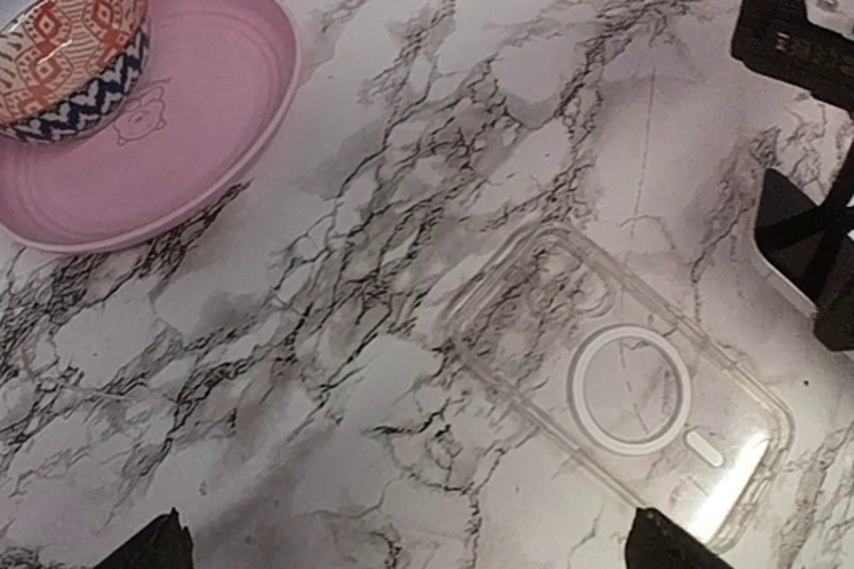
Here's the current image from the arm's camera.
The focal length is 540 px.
Against the red patterned bowl at 63,64, is the pink plate at 209,104 positioned right or left in this shot?
=> Right.
Is a 10 cm forward movement of the gripper going to undershoot the red patterned bowl at 63,64 with the fingertips?
=> Yes.
Moving 10 cm along the pointing direction, do the gripper's fingertips overshoot the pink plate at 209,104?
=> No.
